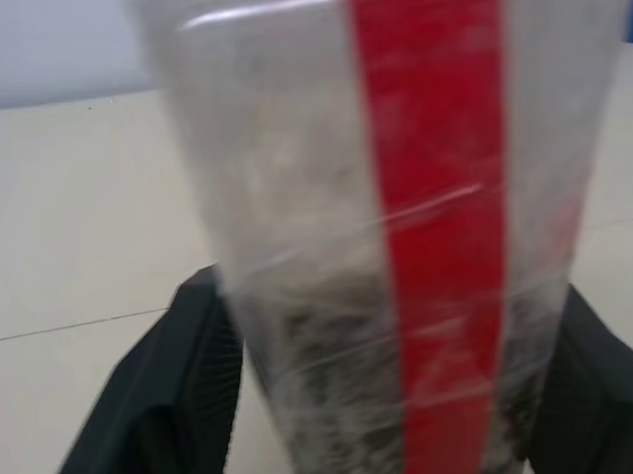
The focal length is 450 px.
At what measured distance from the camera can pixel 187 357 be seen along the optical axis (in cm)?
6.4

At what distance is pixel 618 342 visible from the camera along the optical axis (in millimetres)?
66

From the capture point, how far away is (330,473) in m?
0.067

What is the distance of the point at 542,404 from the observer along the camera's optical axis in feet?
0.215

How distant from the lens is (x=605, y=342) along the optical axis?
2.57 inches

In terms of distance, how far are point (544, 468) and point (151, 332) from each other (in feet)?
0.202

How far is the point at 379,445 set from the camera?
0.208 ft

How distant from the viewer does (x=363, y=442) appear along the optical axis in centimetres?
6.4

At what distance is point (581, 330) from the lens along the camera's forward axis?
6.6 centimetres

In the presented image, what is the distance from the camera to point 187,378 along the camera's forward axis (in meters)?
0.061

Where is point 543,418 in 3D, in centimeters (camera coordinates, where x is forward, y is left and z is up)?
(6.5, -3.3, -2.7)

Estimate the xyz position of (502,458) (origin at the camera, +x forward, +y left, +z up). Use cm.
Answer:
(6.8, -2.8, -3.4)

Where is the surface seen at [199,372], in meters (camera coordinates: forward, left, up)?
(0.063, 0.016, -0.019)
